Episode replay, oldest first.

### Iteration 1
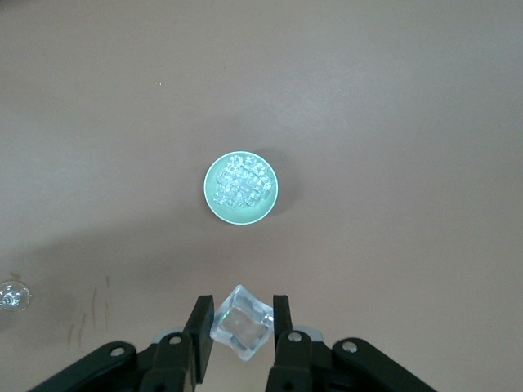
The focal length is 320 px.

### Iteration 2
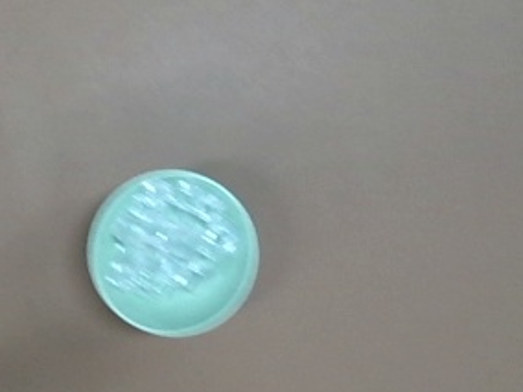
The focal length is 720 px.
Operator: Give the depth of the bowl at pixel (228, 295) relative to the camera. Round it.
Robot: 0.60m
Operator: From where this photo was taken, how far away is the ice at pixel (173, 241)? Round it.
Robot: 0.60m
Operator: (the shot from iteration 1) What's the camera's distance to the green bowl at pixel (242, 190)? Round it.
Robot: 0.60m
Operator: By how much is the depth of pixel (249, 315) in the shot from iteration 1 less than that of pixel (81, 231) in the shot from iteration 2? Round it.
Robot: 0.44m
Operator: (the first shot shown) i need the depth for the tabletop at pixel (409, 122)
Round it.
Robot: 0.59m
